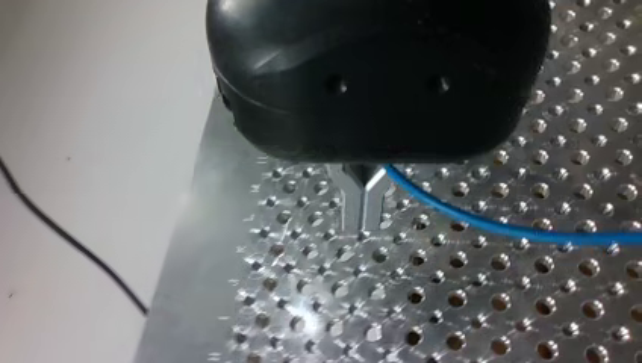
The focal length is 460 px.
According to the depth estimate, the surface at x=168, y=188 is 12.0 inches from the camera.
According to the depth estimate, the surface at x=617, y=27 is 10.7 inches from the camera.
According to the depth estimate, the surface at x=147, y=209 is 11.9 inches from the camera.
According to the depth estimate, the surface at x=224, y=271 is 10.5 inches from the camera.
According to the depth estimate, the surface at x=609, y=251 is 8.7 inches from the camera.
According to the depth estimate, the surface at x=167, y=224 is 11.5 inches from the camera.
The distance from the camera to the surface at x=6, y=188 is 13.5 inches.
